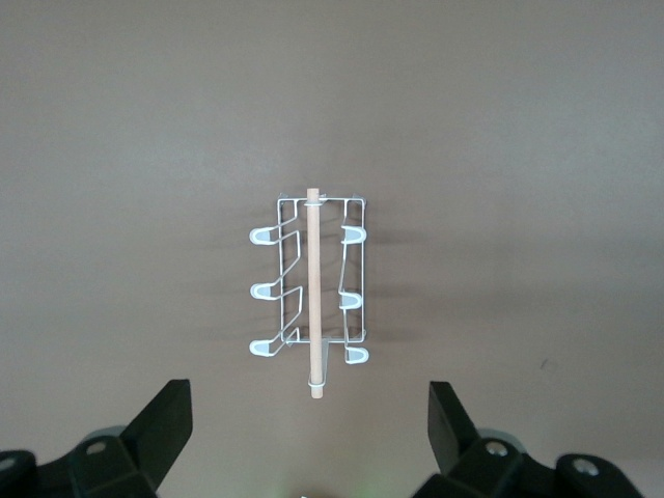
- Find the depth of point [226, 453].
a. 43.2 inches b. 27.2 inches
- b.
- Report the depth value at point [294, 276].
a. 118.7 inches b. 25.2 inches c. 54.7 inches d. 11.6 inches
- b.
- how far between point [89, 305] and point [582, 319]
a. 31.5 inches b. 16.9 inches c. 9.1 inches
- a.
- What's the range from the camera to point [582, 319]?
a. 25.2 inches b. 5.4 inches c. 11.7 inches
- a.
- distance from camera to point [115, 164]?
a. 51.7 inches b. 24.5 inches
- b.
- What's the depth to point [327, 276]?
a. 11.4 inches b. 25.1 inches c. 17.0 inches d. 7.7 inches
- b.
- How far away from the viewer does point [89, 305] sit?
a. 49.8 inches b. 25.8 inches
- b.
